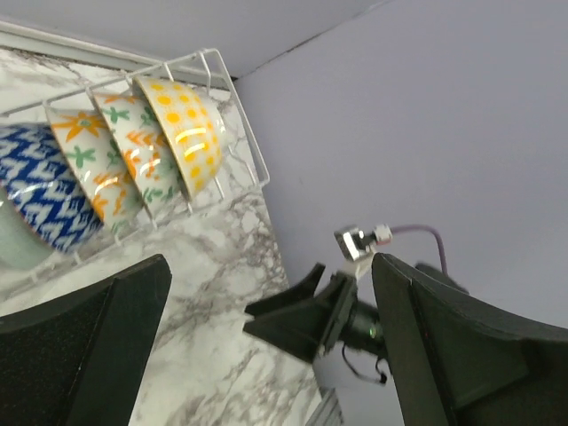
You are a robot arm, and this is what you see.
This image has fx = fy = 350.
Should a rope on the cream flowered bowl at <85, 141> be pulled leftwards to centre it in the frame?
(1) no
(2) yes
(1) no
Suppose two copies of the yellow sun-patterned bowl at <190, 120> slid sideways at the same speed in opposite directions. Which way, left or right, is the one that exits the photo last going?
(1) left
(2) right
(2) right
